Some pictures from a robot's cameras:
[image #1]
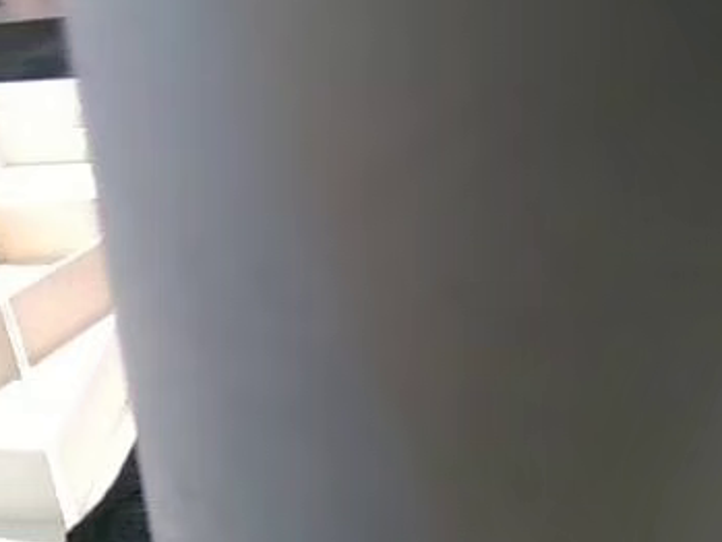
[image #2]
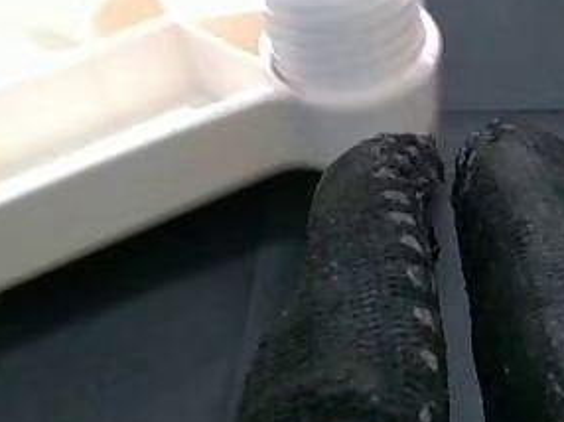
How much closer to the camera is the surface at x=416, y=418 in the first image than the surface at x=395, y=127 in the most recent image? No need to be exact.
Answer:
16 centimetres
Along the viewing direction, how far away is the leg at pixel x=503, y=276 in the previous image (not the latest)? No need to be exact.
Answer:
~5 centimetres
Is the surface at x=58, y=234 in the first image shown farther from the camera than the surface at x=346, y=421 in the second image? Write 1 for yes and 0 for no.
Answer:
1
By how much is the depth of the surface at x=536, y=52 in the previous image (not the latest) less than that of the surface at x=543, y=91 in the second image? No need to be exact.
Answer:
22 centimetres
